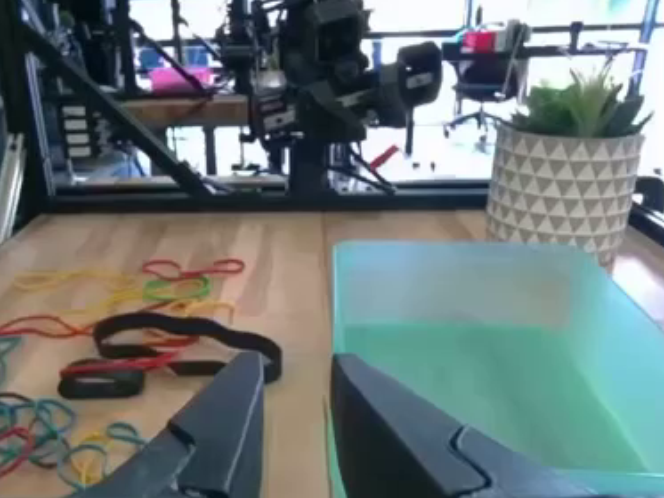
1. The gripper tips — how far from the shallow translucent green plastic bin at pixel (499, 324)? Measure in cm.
Around 38.7 centimeters to the shallow translucent green plastic bin at pixel (499, 324).
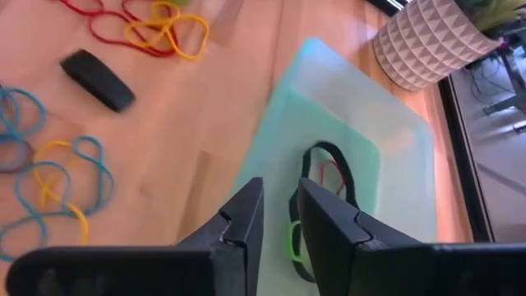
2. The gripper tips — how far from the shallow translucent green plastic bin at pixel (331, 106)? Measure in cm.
Around 24.7 centimeters to the shallow translucent green plastic bin at pixel (331, 106).
